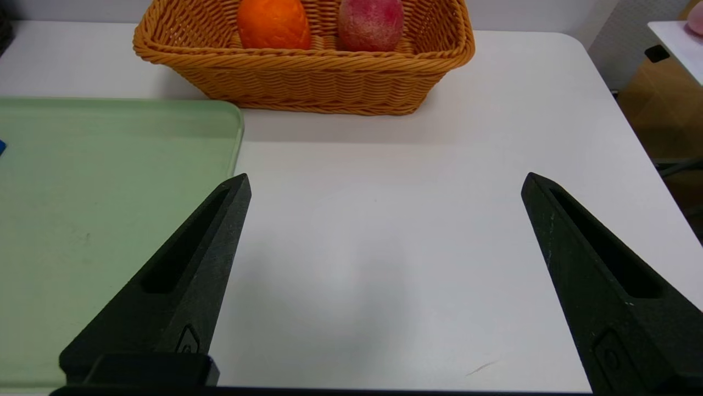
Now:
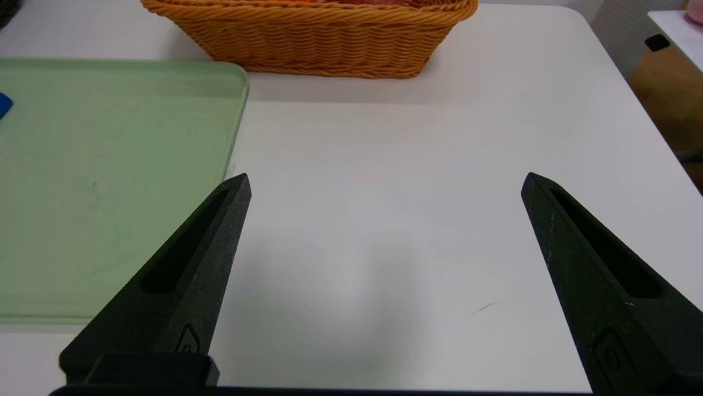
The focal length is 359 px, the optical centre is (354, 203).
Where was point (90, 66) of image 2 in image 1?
[84, 104]
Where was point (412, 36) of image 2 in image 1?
[409, 80]
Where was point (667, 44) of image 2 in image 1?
[666, 55]
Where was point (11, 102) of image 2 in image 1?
[5, 145]
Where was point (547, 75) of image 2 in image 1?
[545, 109]
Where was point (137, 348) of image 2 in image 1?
on the gripper
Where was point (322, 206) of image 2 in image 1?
[317, 258]
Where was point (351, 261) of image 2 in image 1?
[346, 319]
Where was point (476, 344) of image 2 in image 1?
out of view
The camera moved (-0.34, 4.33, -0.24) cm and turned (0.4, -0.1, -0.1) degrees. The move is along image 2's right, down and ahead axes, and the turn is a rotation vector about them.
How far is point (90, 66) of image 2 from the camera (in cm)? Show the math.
Same point in image 1: (84, 104)
Lens distortion: small
With the camera's turn undone = (84, 104) rotated by (-0.4, 0.1, 0.1) degrees = (86, 106)
Shift in y = 106 - 66 = 40 px
Pixels from centre = 106 - 203 = -97 px
Depth = (focal length × move down - pixels from centre × move ahead) / shift = (359 × 4.33 - (-97) × (-0.24)) / 40 = (1554.47 - 23.28) / 40 = 1531.19 / 40 = 38.3 cm
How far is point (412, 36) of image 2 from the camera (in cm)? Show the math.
Same point in image 1: (409, 80)
Lens distortion: small
With the camera's turn undone = (409, 80) rotated by (-0.4, 0.1, 0.1) degrees = (410, 83)
Shift in y = 83 - 36 = 47 px
Pixels from centre = 83 - 203 = -120 px
Depth = (focal length × move down - pixels from centre × move ahead) / shift = (359 × 4.33 - (-120) × (-0.24)) / 47 = (1554.47 - 28.8) / 47 = 1525.67 / 47 = 32.5 cm
